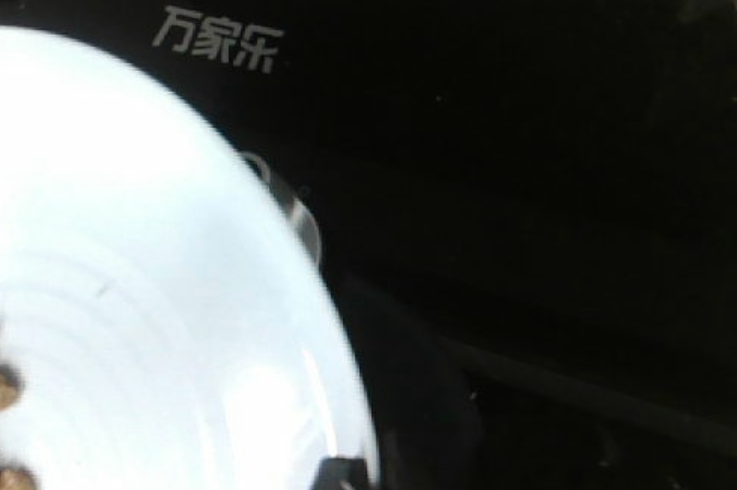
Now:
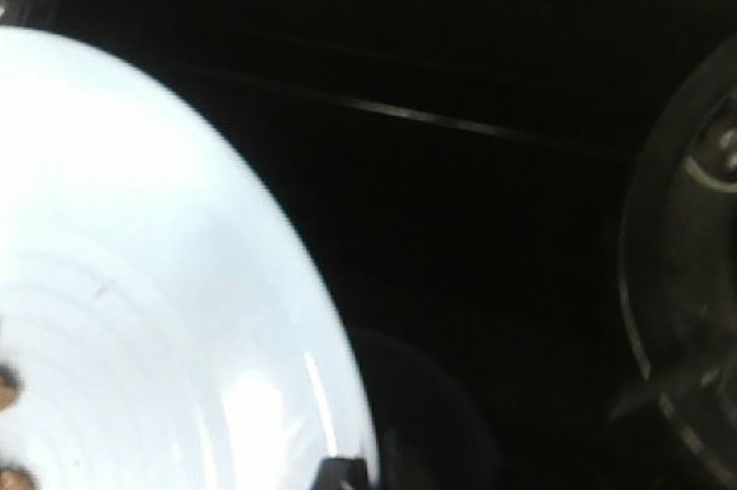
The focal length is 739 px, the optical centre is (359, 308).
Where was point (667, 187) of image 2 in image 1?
out of view
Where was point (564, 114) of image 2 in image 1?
out of view
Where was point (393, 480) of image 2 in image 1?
on the gripper
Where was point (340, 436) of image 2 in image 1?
moved
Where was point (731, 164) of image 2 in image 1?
out of view
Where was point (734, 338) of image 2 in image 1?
out of view
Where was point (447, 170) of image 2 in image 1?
out of view
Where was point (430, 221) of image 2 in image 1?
out of view
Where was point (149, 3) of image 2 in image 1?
out of view
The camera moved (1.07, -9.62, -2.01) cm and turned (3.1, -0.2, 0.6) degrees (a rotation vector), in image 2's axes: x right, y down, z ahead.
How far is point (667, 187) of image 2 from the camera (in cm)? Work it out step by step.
Match in image 1: out of view, so can't triangulate
Depth by eye ≈ 23.4 cm
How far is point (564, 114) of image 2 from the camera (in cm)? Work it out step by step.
Match in image 1: out of view, so can't triangulate
Depth by eye ≈ 25.9 cm
